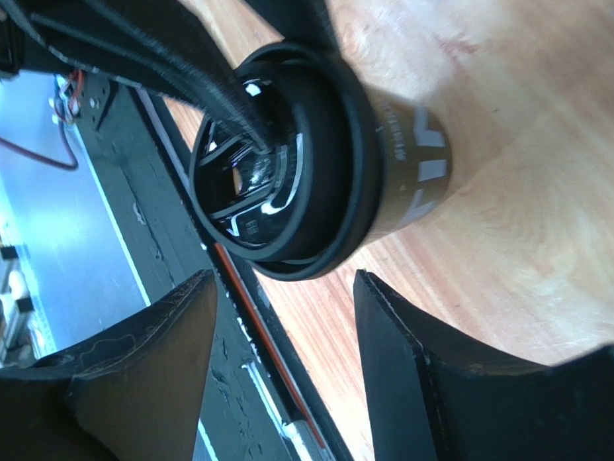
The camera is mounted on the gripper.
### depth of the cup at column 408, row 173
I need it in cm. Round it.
~16cm.

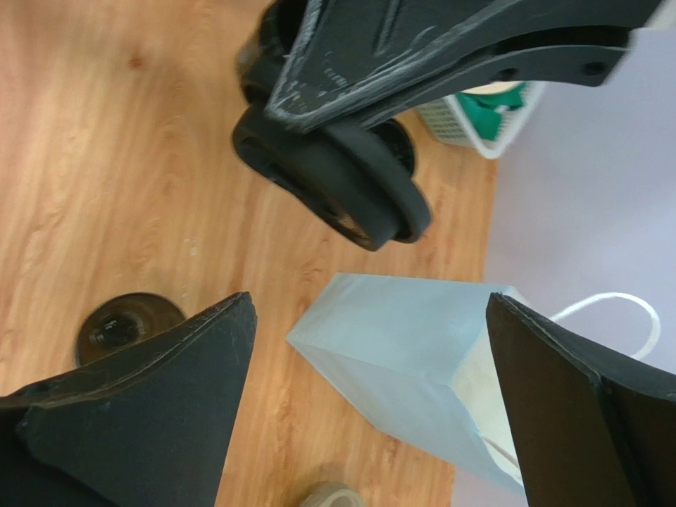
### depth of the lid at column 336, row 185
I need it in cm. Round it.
~14cm.

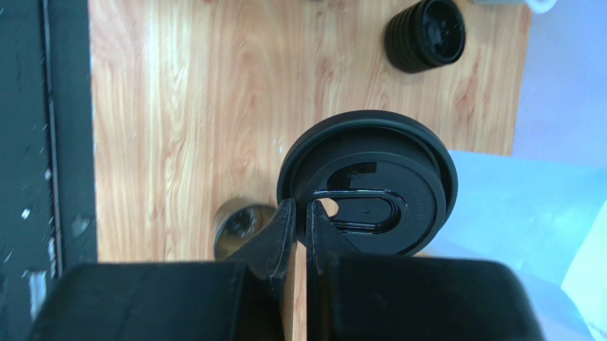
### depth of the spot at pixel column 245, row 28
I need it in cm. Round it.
~37cm.

